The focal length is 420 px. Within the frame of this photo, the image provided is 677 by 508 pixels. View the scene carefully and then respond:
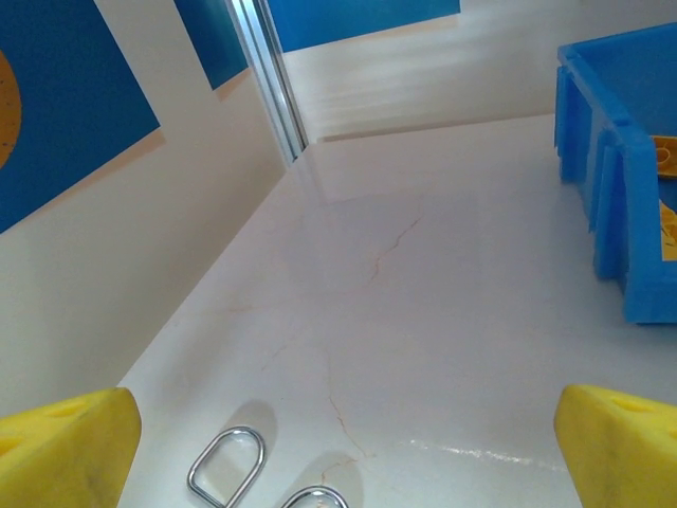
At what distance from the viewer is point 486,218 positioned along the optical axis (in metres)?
0.38

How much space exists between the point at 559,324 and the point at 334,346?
0.15 metres

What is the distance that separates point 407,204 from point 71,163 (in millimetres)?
308

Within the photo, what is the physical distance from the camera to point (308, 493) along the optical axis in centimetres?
22.2

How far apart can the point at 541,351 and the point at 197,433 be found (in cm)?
22.7

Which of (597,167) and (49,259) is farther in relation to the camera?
(49,259)

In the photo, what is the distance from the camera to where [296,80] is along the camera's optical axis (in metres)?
0.62

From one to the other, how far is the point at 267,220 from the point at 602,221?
337mm

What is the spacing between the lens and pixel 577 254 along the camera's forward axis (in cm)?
31.2

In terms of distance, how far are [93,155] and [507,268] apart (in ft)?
1.19

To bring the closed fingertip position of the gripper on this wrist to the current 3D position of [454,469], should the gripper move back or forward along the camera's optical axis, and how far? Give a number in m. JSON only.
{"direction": "forward", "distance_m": 0.120}

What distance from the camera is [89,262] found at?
0.36 metres

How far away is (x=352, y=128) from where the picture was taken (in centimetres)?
63.8

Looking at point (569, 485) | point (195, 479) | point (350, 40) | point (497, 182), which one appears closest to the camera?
point (569, 485)

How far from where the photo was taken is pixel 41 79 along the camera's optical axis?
0.32 metres

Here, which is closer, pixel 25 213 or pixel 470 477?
pixel 470 477

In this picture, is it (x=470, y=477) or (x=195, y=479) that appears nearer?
(x=470, y=477)

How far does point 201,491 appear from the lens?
238 mm

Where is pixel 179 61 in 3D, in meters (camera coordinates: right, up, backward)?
(-0.178, 0.213, -0.460)

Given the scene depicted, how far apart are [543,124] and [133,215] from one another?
1.542 feet

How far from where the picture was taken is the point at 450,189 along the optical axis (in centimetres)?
43.2

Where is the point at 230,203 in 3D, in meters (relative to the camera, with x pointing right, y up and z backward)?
(-0.142, 0.065, -0.542)

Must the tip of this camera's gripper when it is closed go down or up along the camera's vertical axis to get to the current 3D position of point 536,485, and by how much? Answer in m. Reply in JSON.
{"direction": "down", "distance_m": 0.077}

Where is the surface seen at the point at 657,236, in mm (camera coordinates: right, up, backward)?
(158, 8, -204)

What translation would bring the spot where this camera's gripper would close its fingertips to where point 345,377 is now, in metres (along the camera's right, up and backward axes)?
(0.003, -0.048, -0.185)

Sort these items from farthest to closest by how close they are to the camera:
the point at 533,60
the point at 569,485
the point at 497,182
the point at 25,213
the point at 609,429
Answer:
the point at 533,60 → the point at 497,182 → the point at 25,213 → the point at 569,485 → the point at 609,429

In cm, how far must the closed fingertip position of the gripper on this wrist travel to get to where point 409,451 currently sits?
15.8
